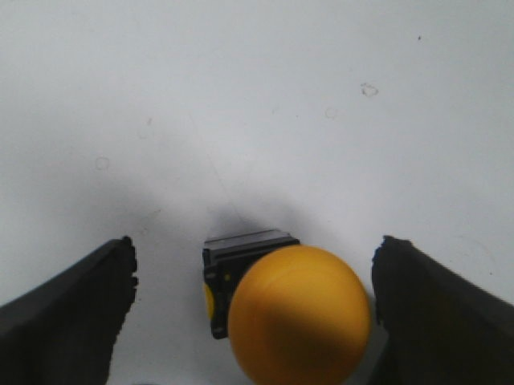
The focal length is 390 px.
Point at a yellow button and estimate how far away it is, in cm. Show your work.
Position in the image: (300, 318)
Edge pixels: (229, 315), (369, 315)
Span in pixels = 369 - 229 = 140 px
True span ~ 3.7 cm
Distance from the camera = focal length * true span / span in pixels = 390 * 3.7 / 140 = 10.3 cm
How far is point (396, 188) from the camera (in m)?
0.196
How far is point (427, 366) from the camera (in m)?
0.086
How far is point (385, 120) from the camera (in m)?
0.196
